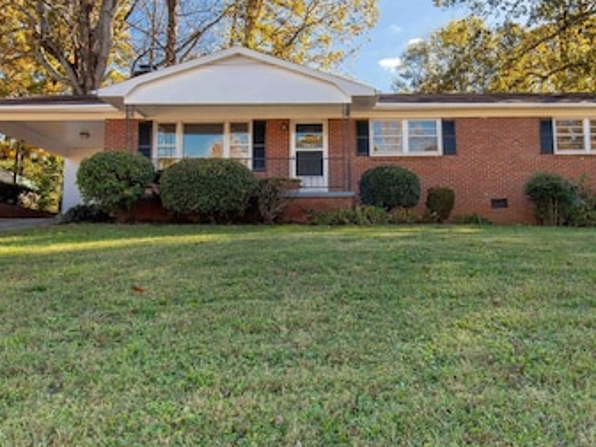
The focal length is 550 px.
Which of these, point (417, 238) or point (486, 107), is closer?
point (417, 238)

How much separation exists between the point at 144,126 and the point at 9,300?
32.4 feet

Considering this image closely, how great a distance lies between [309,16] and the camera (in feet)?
67.3

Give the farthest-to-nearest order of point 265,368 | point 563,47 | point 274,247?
point 563,47, point 274,247, point 265,368

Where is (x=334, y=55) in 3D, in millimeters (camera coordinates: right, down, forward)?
(1509, -6806, 21686)

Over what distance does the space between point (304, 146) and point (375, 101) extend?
216 centimetres

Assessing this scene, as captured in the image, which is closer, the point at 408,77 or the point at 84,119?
the point at 84,119

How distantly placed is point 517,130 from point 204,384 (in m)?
12.5

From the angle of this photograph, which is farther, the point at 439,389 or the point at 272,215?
the point at 272,215

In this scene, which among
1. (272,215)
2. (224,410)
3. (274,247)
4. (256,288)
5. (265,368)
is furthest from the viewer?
(272,215)

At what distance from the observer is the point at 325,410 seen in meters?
2.46

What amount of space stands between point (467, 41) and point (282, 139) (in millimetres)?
10195

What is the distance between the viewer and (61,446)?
2.27 meters

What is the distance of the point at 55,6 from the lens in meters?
18.3

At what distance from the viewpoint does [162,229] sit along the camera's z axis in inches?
377

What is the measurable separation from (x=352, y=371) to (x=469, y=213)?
1103 centimetres

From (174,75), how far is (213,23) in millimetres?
8158

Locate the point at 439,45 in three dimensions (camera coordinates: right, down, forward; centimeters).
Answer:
(792, -998, 2943)

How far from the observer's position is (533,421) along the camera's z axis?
225cm

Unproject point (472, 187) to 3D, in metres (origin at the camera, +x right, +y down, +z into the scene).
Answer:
(4.36, -0.91, 13.25)

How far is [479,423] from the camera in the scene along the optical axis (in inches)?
89.4

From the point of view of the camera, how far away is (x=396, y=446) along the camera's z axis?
6.99 feet

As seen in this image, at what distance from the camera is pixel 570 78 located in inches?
738
